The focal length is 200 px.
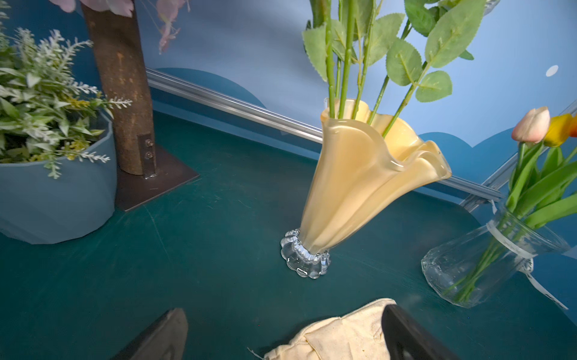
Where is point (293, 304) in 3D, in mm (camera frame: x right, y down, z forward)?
(11, 143, 274)

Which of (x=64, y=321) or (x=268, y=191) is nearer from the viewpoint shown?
(x=64, y=321)

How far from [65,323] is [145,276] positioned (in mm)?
69

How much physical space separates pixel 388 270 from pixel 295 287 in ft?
0.646

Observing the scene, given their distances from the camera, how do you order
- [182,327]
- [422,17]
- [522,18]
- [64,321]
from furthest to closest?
[522,18] → [422,17] → [64,321] → [182,327]

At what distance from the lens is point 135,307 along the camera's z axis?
0.713 ft

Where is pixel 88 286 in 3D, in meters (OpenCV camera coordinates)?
(-0.212, 0.094, 0.216)

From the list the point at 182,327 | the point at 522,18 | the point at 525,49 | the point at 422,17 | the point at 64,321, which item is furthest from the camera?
the point at 525,49

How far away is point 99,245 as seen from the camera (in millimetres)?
247

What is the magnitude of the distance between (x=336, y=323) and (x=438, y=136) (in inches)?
25.34

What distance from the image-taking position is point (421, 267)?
1.354 feet

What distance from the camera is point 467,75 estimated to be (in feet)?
1.728

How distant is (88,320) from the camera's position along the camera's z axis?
0.198m

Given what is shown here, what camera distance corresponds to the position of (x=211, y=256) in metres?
0.282

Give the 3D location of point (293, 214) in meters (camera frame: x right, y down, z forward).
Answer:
(0.015, 0.041, 0.392)

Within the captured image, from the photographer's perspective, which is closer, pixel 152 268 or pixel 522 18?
pixel 152 268

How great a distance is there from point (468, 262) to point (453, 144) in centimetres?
46.5

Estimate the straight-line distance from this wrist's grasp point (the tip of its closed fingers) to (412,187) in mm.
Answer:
172

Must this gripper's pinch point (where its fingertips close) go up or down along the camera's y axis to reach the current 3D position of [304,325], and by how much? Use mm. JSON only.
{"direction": "down", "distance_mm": 110}

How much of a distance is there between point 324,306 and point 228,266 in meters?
0.146

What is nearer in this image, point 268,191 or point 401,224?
point 268,191

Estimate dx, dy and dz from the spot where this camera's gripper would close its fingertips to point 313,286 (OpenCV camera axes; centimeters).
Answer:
(4.3, 8.1, 20.8)

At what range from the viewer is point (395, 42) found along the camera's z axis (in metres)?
0.230

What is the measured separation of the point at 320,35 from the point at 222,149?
1.200 ft

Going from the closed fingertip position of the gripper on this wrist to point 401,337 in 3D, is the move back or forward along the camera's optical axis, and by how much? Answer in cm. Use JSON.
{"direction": "back", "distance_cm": 2.6}

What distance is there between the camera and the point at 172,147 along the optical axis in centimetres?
41.2

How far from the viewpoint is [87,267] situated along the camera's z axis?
22.7 cm
